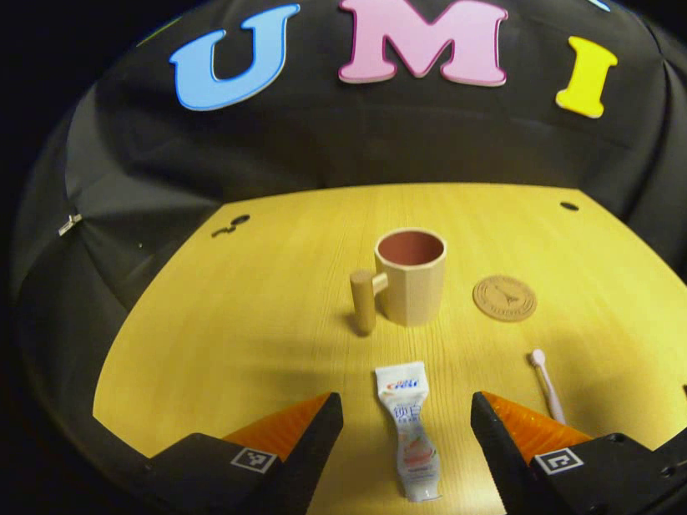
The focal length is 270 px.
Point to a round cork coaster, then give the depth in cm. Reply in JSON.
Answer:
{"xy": [504, 298], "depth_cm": 30.8}

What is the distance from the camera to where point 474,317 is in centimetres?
29.7

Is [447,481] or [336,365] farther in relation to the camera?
[336,365]

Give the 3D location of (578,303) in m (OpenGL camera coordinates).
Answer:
(0.330, -0.069, -0.267)

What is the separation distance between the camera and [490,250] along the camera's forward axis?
0.400m

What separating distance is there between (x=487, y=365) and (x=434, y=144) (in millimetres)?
540

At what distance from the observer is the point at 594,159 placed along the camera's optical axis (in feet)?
1.434

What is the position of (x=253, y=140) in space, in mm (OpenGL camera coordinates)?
(-239, 325, -581)

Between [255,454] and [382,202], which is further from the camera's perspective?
[382,202]

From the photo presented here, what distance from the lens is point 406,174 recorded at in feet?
2.052

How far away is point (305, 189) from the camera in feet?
2.268

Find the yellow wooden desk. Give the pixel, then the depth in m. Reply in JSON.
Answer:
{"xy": [251, 332], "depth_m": 0.344}

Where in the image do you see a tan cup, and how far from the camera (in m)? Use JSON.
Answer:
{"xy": [411, 275], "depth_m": 0.261}

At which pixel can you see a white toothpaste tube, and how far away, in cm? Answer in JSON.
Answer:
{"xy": [408, 429], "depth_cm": 19.1}

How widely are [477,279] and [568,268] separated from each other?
177 mm

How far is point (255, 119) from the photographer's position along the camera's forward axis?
0.534m

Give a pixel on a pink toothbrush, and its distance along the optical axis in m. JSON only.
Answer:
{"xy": [547, 384], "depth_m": 0.188}

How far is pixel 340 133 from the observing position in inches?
22.15

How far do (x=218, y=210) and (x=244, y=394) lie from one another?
0.643m

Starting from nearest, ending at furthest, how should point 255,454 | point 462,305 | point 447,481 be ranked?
1. point 255,454
2. point 447,481
3. point 462,305

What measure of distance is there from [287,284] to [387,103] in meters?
0.462

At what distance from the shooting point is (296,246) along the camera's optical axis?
19.66 inches
